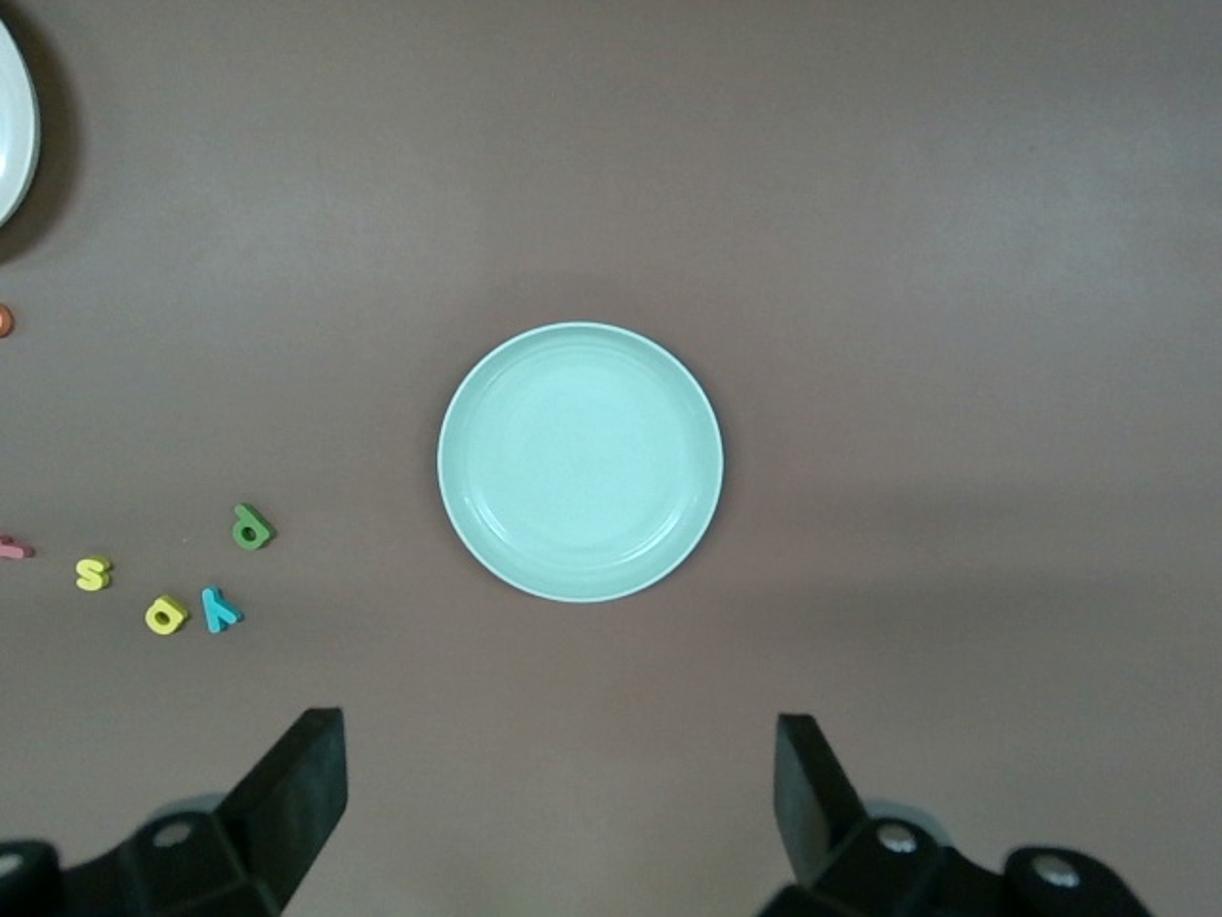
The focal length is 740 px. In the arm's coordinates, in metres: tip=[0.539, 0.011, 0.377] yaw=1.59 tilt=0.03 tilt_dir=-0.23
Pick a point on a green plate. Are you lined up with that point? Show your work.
Green plate: pixel (577, 463)
Where the gripper would land: (599, 470)
Error right in the image ≈ -0.015 m
Error up in the image ≈ 0.005 m
Image right, in the arm's axes = (cos(yaw), sin(yaw)) = (cos(1.59), sin(1.59)) = (-0.019, 1.000)
Image up, in the arm's axes = (-sin(yaw), cos(yaw)) = (-1.000, -0.019)
Move = error right * image right + error up * image up = -0.015 * (-0.019, 1.000) + 0.005 * (-1.000, -0.019) = (-0.005, -0.015) m
Goal = tip + move = (0.539, 0.011) + (-0.005, -0.015) = (0.534, -0.004) m
Distance to move = sqrt((-0.005)^2 + (-0.015)^2) = 0.016 m
Lined up (within 0.02 m)? 0.016 < 0.02, so yes
